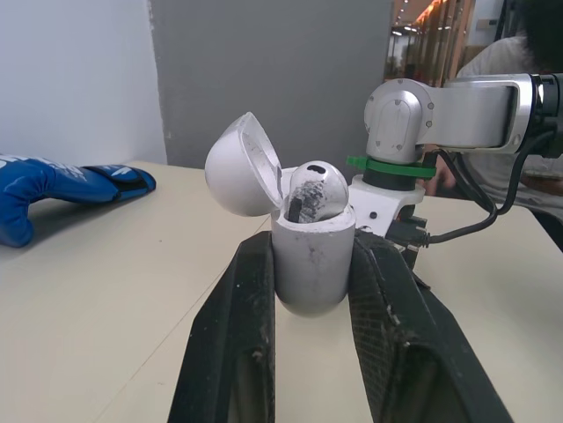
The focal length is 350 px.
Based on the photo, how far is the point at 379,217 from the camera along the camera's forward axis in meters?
0.259

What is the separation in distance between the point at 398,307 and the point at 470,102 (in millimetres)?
235

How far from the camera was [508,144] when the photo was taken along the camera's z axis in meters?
0.248

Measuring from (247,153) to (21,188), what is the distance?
421 millimetres

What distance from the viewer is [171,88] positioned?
2.559 ft

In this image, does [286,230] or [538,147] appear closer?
[286,230]

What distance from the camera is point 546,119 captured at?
9.40 inches

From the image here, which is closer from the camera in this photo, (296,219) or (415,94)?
(296,219)

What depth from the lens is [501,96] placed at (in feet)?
0.790

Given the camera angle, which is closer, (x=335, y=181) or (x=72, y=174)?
(x=335, y=181)

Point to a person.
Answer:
(514, 54)

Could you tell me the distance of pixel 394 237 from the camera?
0.255 m

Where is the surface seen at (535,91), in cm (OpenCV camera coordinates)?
(17.6, -8.2, 23.8)

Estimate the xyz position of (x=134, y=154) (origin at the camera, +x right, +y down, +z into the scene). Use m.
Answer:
(-0.325, -0.121, 0.757)

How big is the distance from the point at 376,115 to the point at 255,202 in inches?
9.26

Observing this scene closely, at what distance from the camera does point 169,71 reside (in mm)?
768

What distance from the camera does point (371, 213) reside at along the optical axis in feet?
0.859

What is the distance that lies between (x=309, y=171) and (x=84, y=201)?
0.492 metres
